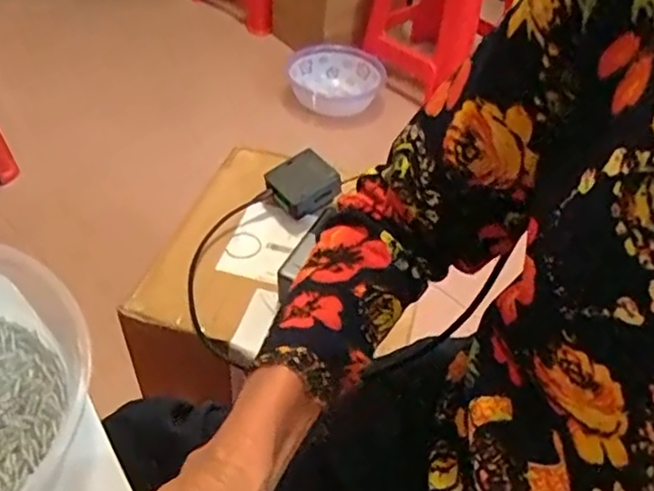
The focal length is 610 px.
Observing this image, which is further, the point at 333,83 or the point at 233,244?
the point at 333,83

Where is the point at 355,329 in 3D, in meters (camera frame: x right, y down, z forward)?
(0.016, 0.048, 0.349)

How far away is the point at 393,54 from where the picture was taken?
6.466ft

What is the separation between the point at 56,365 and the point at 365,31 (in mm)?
1834

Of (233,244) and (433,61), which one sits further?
(433,61)

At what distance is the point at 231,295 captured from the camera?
0.703 m

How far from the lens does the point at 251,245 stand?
30.10 inches

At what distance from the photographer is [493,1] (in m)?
1.767

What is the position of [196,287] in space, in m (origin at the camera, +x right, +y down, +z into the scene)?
(-0.151, 0.048, 0.706)

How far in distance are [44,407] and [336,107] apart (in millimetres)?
1556

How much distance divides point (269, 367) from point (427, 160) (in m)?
0.150

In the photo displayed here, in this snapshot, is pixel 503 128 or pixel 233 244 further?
pixel 233 244

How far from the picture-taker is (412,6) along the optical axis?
7.045 ft

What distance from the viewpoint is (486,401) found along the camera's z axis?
13.63 inches

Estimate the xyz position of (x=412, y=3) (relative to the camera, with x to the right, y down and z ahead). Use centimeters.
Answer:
(30.3, -85.2, 214.0)

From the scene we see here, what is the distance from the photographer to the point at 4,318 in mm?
348

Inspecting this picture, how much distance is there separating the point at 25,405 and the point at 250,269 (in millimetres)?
426

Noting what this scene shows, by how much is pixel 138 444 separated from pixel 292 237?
341mm

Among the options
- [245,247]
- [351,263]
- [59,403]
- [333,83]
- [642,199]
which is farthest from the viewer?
[333,83]

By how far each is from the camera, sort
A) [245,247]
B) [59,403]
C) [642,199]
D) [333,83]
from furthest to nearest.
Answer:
[333,83] → [245,247] → [59,403] → [642,199]

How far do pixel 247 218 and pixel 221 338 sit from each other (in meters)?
0.184

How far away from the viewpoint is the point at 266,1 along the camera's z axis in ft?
7.820

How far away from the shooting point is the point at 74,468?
295mm
